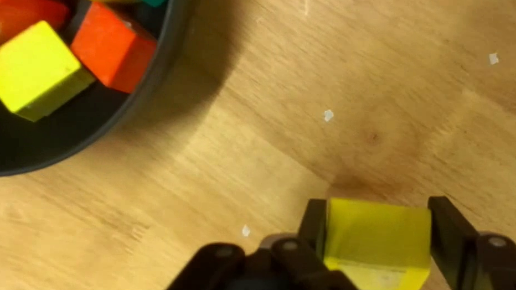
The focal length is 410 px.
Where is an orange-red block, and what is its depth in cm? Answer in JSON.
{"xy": [113, 49], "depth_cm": 17.9}
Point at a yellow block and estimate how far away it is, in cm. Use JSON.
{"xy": [381, 237], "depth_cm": 15.8}
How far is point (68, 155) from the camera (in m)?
0.16
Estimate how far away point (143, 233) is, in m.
0.23
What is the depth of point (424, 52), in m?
0.19
